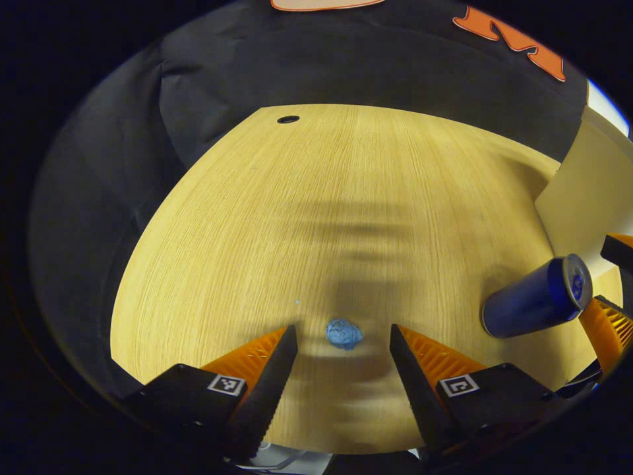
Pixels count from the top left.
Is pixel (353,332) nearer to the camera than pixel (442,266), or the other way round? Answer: pixel (353,332)
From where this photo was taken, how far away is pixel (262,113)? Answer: about 40.4 cm
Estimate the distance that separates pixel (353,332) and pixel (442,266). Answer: about 10.8 cm
